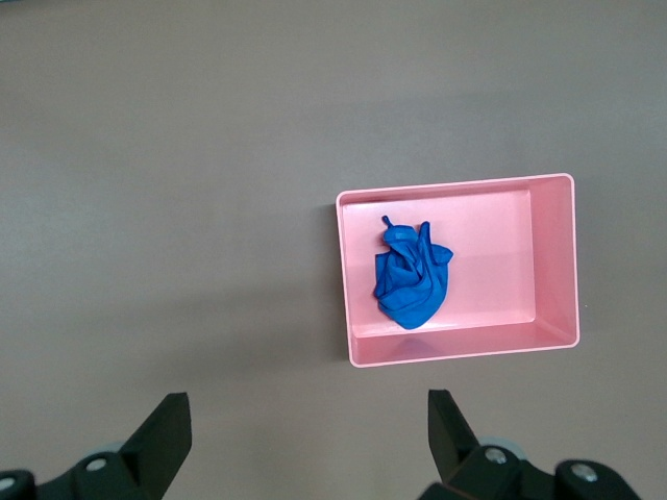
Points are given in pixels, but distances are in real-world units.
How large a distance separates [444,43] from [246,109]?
320 millimetres

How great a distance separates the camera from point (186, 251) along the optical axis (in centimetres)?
63.3

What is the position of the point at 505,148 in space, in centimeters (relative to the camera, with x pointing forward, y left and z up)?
(62.8, -26.6, 16.2)

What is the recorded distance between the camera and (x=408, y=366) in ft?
2.150

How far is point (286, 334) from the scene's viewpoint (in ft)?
2.123

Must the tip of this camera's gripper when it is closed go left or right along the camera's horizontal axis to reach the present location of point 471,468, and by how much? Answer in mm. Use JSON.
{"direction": "right", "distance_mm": 45}

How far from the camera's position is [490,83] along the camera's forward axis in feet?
2.031

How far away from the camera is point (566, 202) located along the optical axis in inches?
21.90

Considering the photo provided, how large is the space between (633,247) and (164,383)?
79.0 cm

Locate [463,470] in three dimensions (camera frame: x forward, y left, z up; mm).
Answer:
(101, -32, -55)

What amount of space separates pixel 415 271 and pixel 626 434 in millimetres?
471

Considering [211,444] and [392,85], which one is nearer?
[392,85]

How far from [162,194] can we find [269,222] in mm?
172

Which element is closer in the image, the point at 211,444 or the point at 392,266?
the point at 392,266

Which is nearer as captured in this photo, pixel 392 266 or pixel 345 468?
pixel 392 266

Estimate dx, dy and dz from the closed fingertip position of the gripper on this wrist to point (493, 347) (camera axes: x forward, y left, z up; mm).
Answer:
(413, -237, -78)

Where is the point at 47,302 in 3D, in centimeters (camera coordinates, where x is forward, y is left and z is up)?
(63.6, 45.9, -8.1)

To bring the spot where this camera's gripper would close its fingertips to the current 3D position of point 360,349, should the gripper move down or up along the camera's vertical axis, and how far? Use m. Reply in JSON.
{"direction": "down", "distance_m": 0.088}

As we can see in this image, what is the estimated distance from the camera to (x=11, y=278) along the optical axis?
2.072ft

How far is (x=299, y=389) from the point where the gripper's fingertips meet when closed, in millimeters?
520

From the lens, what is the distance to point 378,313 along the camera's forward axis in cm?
64.7

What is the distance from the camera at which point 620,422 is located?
0.669 meters

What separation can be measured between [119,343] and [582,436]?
0.779m

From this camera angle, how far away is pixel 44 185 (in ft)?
2.036

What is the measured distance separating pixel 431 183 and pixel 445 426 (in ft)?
1.789
